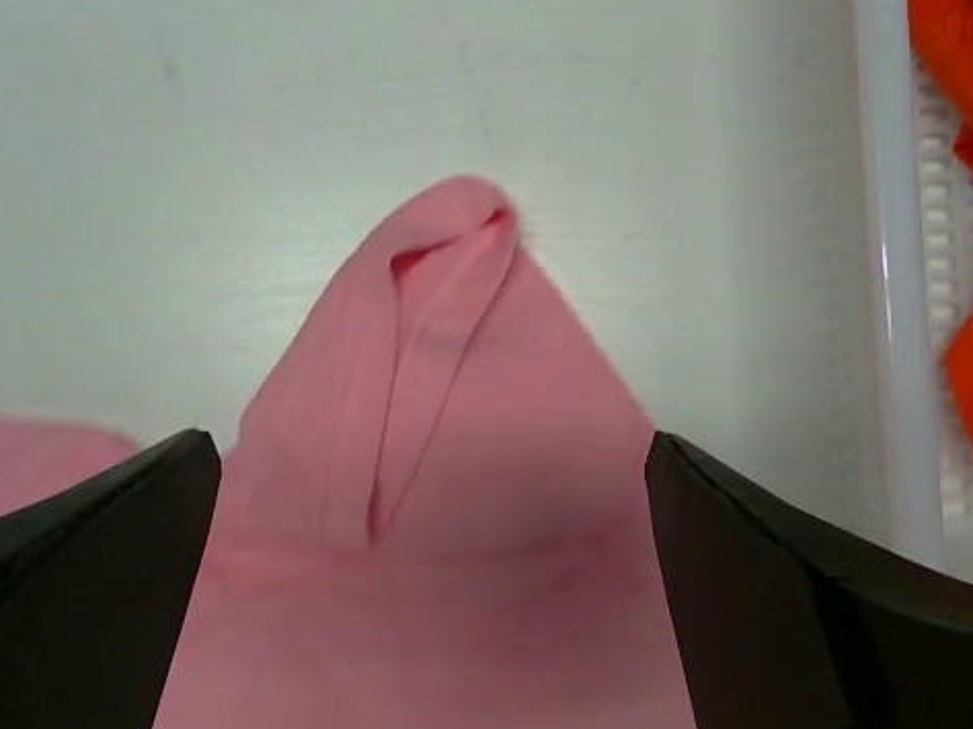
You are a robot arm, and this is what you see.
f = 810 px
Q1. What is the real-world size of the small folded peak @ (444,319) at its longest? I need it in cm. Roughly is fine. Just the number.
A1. 16

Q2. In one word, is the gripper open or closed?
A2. Open

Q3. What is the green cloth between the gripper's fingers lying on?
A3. The cloth between the fingers is pink, not green, and it lies on a pale, smooth surface.

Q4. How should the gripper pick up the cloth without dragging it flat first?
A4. Pinch it gently by a raised fold.

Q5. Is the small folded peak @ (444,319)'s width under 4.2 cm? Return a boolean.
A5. False

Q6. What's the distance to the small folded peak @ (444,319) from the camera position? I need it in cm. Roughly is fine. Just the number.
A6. 32

